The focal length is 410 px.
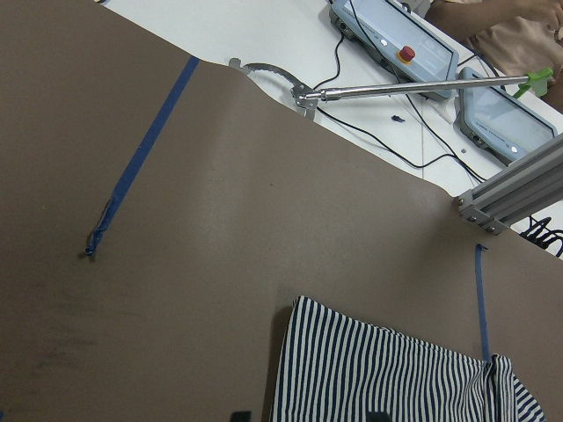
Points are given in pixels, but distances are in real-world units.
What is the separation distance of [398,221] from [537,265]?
23.8cm

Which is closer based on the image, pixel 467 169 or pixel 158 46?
pixel 158 46

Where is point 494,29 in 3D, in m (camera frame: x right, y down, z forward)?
(0.608, -0.526, 1.164)

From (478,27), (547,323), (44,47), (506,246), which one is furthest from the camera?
(478,27)

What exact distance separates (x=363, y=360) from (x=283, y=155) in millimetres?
216

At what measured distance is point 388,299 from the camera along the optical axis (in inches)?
15.93

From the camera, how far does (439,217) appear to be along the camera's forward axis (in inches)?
19.70

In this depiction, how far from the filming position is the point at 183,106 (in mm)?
401

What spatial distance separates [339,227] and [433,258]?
0.125 metres

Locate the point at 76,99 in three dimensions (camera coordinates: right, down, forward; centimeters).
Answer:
(-17.7, -9.8, 35.1)

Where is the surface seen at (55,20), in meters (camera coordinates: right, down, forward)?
(-0.211, -0.180, 0.381)

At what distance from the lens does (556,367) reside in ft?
1.540

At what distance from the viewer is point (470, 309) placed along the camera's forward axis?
45.0cm

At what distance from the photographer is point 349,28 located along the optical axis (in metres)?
0.795

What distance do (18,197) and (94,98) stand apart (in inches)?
4.52

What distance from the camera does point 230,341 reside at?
0.313 metres

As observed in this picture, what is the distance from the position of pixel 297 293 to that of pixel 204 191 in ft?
0.404

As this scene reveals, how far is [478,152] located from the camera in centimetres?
83.8

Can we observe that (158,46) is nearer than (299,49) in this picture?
Yes

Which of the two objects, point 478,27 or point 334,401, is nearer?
point 334,401

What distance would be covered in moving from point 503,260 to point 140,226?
0.443 meters

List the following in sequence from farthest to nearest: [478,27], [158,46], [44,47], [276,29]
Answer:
[478,27]
[276,29]
[158,46]
[44,47]

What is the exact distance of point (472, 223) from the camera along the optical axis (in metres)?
0.522
